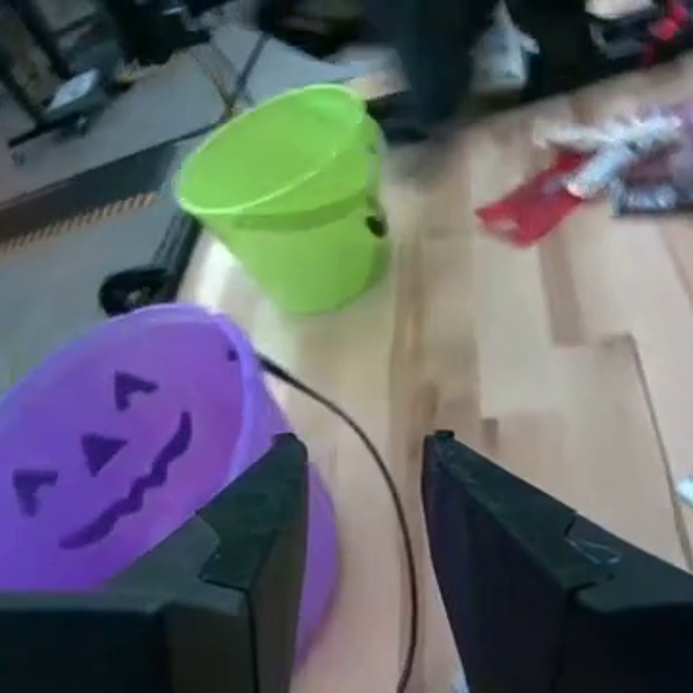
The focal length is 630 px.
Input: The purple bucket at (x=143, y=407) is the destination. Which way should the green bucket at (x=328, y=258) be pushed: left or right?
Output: Left
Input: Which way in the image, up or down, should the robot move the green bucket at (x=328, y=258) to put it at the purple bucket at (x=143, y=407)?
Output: Down
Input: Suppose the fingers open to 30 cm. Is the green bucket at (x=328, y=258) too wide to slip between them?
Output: No
